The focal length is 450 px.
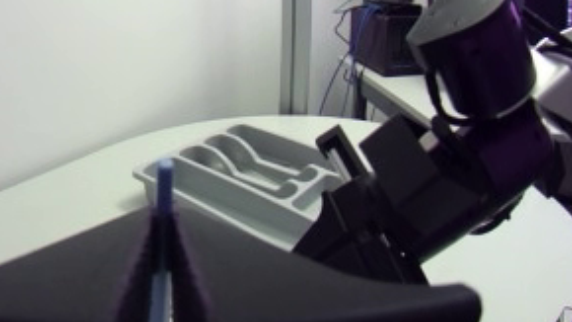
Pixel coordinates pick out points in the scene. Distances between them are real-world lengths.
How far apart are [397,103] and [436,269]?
0.778 metres

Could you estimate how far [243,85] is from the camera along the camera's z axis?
1.306m

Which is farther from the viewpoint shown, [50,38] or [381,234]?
[50,38]

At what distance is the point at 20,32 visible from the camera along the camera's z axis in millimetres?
655

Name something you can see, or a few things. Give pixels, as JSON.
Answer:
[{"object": "grey compartmented drawer tray", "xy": [243, 166]}]

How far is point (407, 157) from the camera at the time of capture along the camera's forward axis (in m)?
0.200

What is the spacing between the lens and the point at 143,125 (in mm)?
997

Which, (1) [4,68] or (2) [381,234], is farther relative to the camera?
(1) [4,68]

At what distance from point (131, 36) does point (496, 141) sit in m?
0.837

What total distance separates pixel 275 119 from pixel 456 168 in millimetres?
892

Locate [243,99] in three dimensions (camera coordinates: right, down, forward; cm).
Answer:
(-12.6, -18.2, 132.4)

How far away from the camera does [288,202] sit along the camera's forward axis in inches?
25.98

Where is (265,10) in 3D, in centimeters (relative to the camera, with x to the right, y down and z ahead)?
(-5.2, -45.2, 130.8)

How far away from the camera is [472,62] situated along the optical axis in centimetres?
20.1

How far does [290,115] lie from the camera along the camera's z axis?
113.9 centimetres

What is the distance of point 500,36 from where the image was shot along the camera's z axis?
0.195 meters

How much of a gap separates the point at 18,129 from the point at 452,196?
0.758m

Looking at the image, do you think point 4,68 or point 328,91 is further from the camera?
point 328,91
